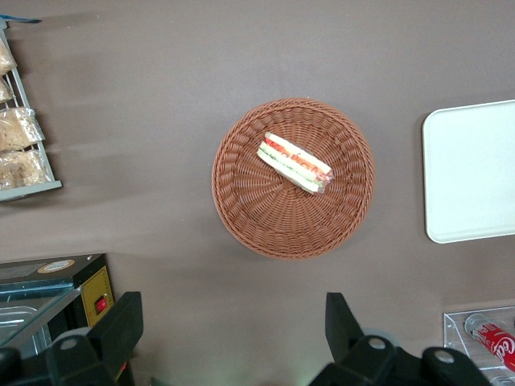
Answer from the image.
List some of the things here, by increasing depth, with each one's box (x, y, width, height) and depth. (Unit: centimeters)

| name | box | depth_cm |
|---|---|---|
| packaged bread | [258, 133, 76, 62] | 51.9 |
| packaged bread | [0, 107, 44, 44] | 55.9 |
| packaged bread | [0, 159, 23, 32] | 56.6 |
| packaged bread | [0, 150, 52, 36] | 57.3 |
| gray rack | [0, 18, 62, 183] | 57.5 |
| red soda can | [464, 314, 51, 58] | 59.4 |
| white tray | [422, 101, 93, 142] | 60.3 |
| brown wicker basket | [212, 98, 162, 162] | 61.7 |
| clear plastic container | [443, 306, 72, 76] | 66.6 |

